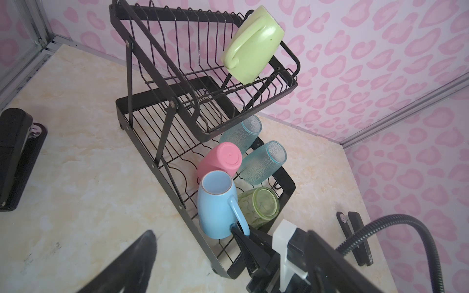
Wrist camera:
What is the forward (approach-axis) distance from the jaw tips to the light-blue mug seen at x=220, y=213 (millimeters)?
142 millimeters
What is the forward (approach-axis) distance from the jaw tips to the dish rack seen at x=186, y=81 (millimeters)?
114 millimeters
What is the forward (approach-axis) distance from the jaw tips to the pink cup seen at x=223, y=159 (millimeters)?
217 millimeters
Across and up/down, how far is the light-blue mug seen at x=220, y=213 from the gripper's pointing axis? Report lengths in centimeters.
1.0 centimeters left and 13.3 centimeters down
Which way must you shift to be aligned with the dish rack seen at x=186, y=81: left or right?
left
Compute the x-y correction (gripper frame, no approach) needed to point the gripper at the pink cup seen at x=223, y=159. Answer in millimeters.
5 millimeters left and 79 millimeters down
